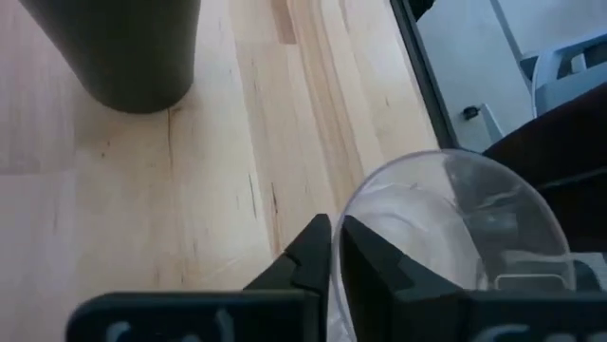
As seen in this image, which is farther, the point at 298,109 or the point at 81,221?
the point at 298,109

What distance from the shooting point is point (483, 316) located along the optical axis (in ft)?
0.12

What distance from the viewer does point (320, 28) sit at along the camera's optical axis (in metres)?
0.23

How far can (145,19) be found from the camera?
110mm

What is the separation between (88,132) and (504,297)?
18.5 centimetres

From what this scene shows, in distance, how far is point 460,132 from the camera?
136.3cm

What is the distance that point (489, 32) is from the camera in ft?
5.56

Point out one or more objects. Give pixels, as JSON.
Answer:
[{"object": "small clear glass cup", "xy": [455, 228]}]

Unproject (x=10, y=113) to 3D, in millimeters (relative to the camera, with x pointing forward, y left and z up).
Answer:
(148, 144, 29)

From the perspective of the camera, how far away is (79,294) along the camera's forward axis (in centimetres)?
13.6

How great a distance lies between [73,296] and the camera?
0.442 ft

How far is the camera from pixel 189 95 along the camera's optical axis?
18.1 cm

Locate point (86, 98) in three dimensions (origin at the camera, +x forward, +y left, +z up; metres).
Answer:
(0.162, 0.117, 0.040)

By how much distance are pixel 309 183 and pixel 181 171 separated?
7.4 cm

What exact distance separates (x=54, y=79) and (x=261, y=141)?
0.11 m

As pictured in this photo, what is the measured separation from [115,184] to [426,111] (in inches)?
8.58

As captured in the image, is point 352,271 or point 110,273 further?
point 110,273

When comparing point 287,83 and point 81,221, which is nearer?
point 81,221
